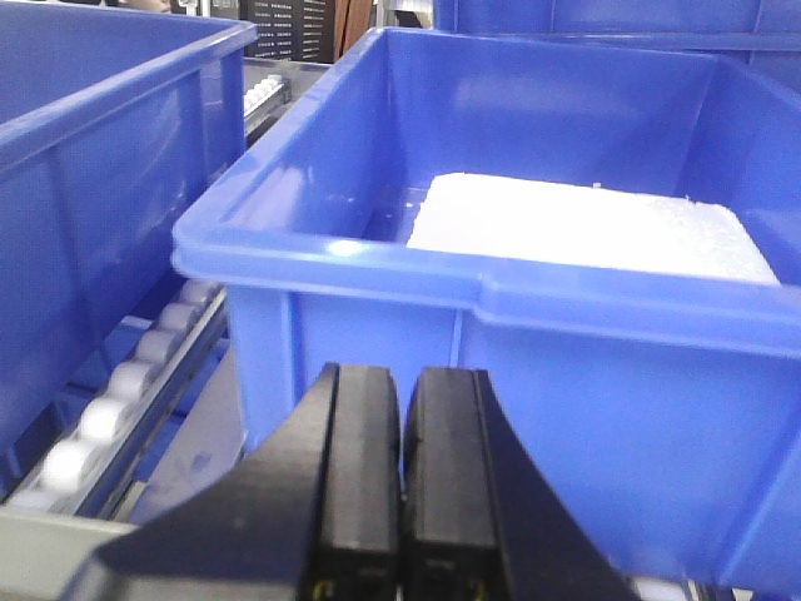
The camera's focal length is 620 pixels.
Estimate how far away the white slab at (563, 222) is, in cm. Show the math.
True span: about 23.5 cm
Endpoints: (419, 208), (754, 242)
Span in the image = sqrt((754 - 419)^2 + (242 - 208)^2) = 337 px
Distance = focal length * true span / span in the image = 620 * 23.5 / 337 = 43.2 cm
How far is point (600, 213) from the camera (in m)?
0.474
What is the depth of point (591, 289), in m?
0.196
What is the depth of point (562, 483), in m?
0.266
